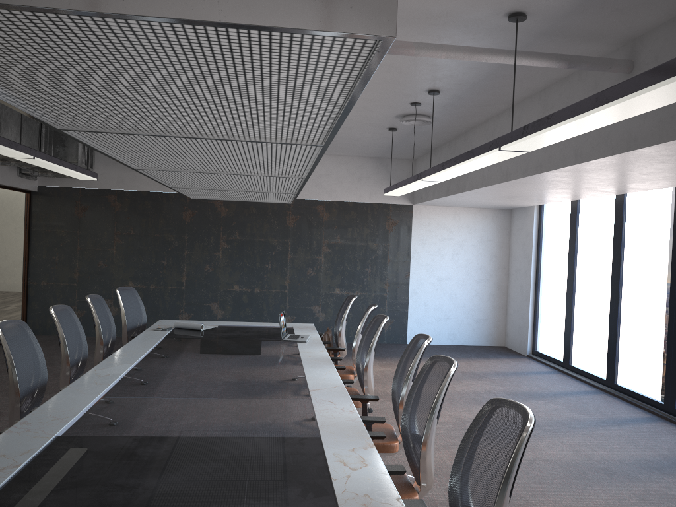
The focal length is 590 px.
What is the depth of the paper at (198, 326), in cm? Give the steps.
Endpoints: (174, 323), (216, 327)
Real span: about 49.0 cm
Span in the image = sqrt((216 - 174)^2 + (327 - 323)^2) = 42 px
Depth = focal length * real span / span in the image = 590 * 49.0 / 42 = 688.3 cm
